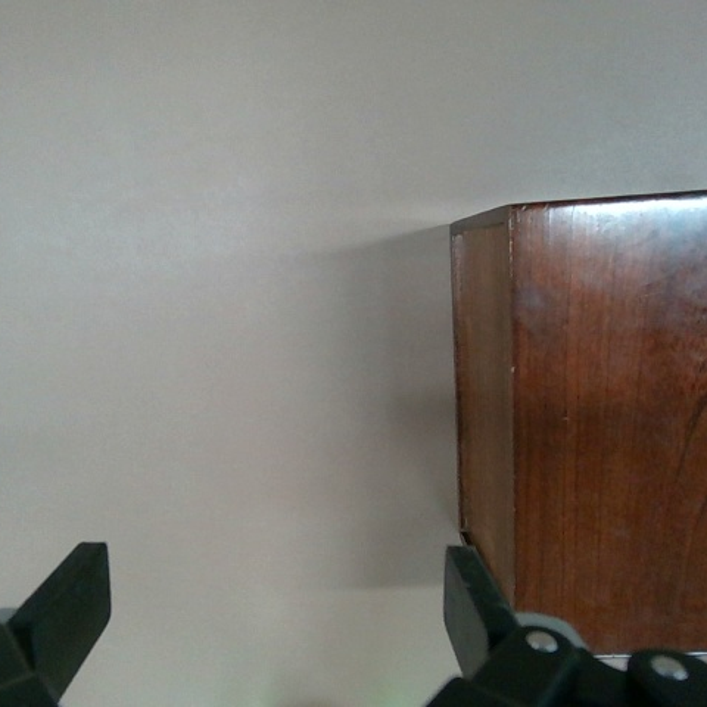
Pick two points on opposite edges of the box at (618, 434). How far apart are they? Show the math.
Actual span ≈ 33.7 cm
Endpoints: (614, 199), (623, 651)
Apparent span = √((623 − 614)² + (651 − 199)²) = 452 px
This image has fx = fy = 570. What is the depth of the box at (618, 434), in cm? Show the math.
Depth = focal length × actual span / apparent span = 570 × 33.7 / 452 = 42.5 cm
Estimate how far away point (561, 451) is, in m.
0.409
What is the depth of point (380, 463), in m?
0.639
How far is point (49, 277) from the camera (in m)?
0.621
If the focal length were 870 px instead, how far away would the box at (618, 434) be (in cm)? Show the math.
Depth = focal length × actual span / apparent span = 870 × 33.7 / 452 = 64.9 cm
